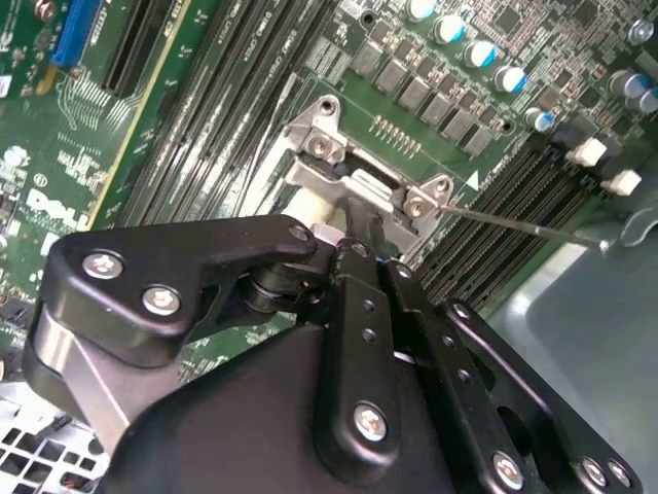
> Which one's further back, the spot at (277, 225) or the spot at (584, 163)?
spot at (584, 163)
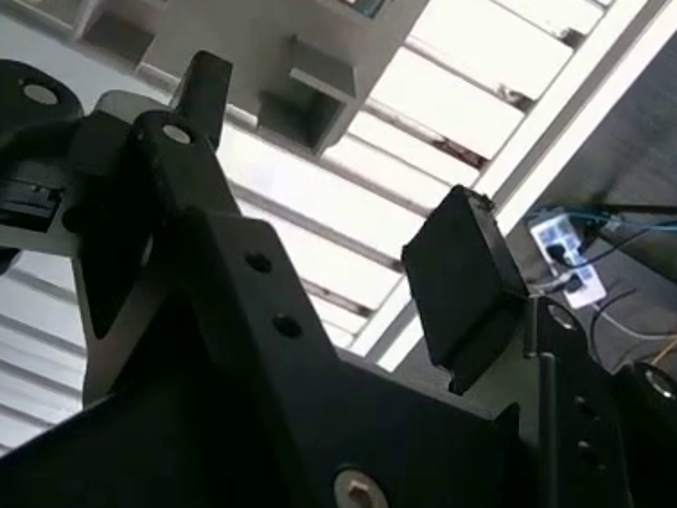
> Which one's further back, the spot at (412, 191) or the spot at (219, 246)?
spot at (412, 191)
